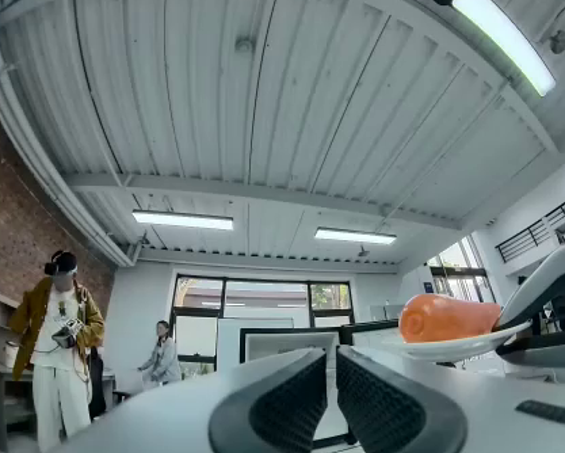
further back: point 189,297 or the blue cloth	can't see any blue cloth
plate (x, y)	461,343
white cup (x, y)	not in view
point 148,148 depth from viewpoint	1.90m
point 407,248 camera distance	3.57m
